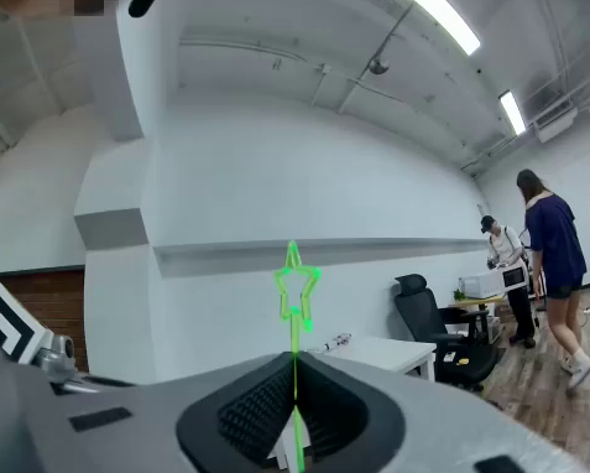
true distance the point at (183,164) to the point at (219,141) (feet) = 1.1
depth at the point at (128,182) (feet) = 2.6
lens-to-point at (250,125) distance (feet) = 4.9
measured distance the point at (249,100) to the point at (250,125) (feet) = 1.4
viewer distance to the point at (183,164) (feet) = 3.8
